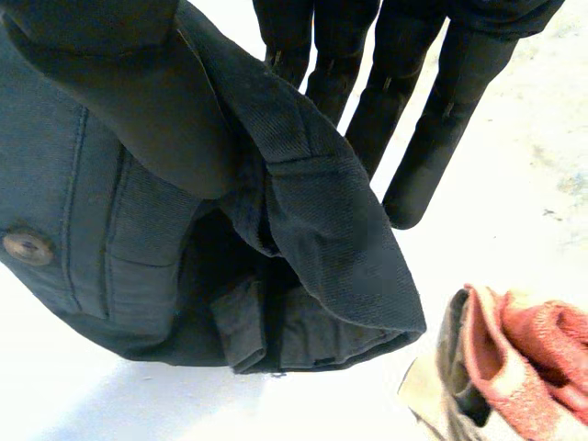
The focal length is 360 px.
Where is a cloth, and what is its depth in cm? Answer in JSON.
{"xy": [469, 403], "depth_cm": 26.8}
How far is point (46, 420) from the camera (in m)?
0.16
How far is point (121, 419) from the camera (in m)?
0.18
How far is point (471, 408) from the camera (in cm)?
26.4
